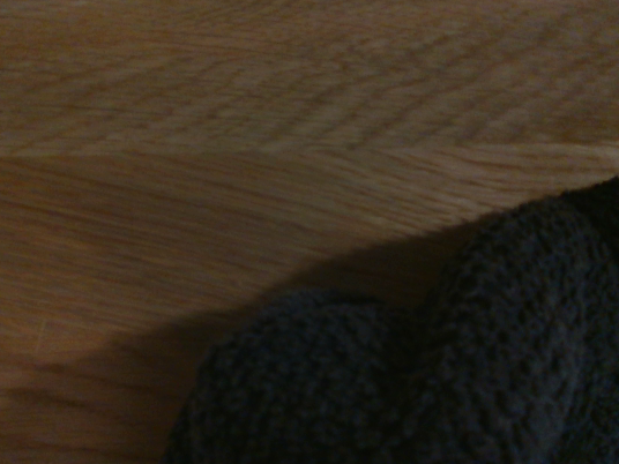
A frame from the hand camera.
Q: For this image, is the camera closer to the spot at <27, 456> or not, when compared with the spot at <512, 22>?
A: Yes.
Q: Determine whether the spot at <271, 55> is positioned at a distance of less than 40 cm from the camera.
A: Yes.
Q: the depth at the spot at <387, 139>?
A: That's 20.6 cm.
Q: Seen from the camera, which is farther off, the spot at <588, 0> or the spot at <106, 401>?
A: The spot at <588, 0> is the farther one.
